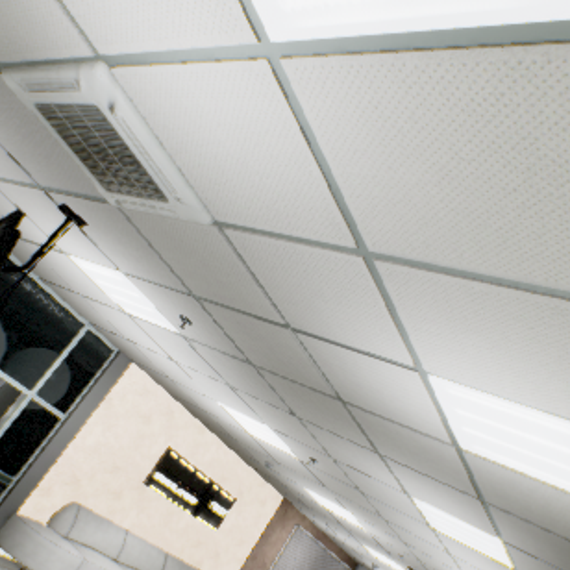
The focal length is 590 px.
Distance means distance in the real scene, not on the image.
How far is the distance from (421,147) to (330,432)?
4.19m

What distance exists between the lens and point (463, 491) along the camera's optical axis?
4.78 metres

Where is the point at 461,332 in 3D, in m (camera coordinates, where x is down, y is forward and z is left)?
(0.23, 2.72, -0.81)

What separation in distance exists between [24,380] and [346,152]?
7.21m

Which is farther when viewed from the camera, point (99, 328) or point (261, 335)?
point (99, 328)

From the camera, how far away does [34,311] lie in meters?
7.96

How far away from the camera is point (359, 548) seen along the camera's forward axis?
507 inches

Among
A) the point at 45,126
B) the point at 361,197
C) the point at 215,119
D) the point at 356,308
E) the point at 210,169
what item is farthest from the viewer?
the point at 45,126

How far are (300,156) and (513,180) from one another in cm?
84

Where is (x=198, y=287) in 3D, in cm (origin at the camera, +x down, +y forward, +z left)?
(4, 437, 63)

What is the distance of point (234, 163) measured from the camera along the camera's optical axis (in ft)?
8.81

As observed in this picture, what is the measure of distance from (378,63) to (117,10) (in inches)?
43.0

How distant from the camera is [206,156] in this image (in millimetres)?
2774

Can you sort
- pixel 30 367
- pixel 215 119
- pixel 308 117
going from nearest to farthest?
pixel 308 117 → pixel 215 119 → pixel 30 367

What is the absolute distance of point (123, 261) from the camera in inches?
195

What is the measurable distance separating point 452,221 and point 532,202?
0.33 meters

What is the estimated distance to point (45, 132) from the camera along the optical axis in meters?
3.65

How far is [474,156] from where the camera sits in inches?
72.6

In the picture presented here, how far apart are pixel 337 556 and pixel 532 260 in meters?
15.4

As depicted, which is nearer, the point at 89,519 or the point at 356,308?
the point at 356,308

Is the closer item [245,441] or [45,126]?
[45,126]

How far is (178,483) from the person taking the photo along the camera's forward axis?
34.2ft

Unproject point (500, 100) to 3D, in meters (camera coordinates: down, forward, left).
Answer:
(-0.48, 1.64, -0.58)
